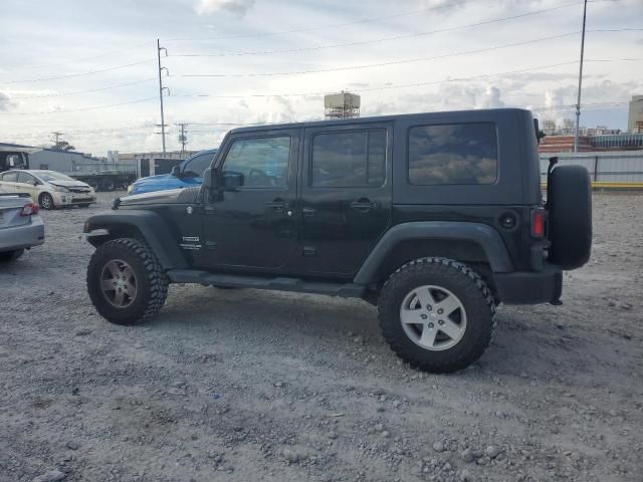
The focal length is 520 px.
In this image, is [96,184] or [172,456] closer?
[172,456]

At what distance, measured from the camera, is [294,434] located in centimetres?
328

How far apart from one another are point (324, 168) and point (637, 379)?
120 inches

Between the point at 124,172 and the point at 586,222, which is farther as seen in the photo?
the point at 124,172

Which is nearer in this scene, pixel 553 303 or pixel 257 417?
pixel 257 417

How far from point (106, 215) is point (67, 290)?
2024mm

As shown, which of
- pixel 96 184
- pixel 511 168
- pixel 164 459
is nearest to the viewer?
pixel 164 459

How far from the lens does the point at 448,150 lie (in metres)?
4.19

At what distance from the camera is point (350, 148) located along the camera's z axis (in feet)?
15.0

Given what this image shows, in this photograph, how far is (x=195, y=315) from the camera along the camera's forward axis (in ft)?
18.9

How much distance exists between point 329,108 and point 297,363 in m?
19.1

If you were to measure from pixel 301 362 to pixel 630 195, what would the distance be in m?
23.8

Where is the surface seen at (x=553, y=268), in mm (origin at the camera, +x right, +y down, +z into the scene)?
(1837, 219, 4117)

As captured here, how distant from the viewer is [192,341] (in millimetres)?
4930

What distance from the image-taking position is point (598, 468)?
286 centimetres

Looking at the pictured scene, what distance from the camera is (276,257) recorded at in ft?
16.1

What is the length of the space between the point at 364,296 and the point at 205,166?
8.04 metres

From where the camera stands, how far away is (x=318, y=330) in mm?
5230

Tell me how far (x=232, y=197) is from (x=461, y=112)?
2.24 meters

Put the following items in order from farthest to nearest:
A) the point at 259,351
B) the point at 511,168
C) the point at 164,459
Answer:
the point at 259,351 → the point at 511,168 → the point at 164,459

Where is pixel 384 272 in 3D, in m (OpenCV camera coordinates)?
(0.54, 0.27, 4.45)

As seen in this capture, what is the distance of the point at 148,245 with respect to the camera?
543 cm

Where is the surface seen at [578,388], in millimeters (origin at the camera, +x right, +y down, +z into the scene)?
(1922, 1102, 3887)
